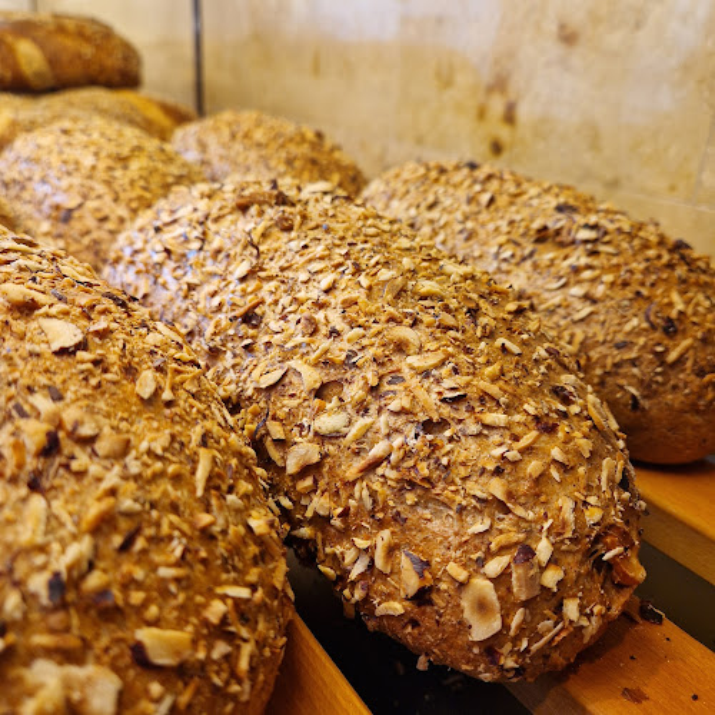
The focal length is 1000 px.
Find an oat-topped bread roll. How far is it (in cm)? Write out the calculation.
Pixel: (402, 423)
Opposite edges: (183, 192), (599, 629)
Span in pixels = √((599 - 183)² + (629 - 192)²) = 603 px
True span ≈ 18.0 cm
Distance = focal length × true span / span in pixels = 1000 × 18.0 / 603 = 29.9 cm
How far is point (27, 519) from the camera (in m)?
0.239
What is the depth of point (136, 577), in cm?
24.4
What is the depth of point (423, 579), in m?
0.278
